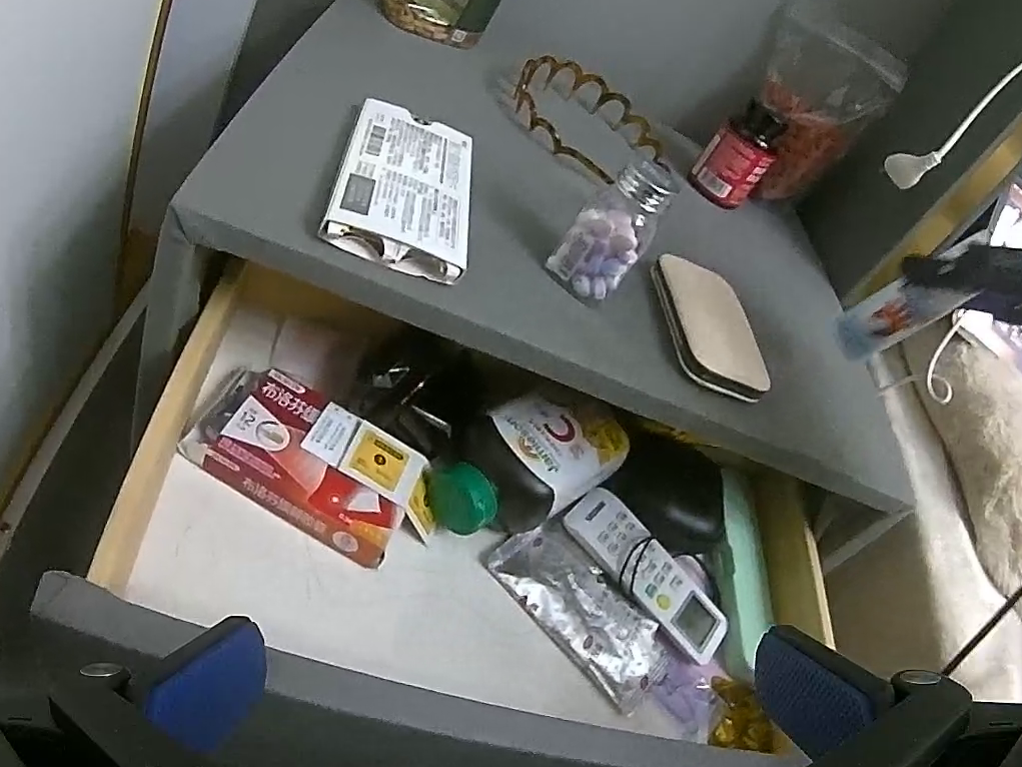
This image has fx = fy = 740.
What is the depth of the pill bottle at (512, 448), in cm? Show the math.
Real size: about 7.3 cm
Edges: (488, 411), (556, 513)
Size in pixels = sqrt((556 - 488)^2 + (513 - 411)^2) = 123 px
Depth = focal length * real size / size in pixels = 740 * 7.3 / 123 = 43.9 cm
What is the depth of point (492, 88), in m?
0.54
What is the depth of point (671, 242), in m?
0.51
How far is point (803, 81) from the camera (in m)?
0.60
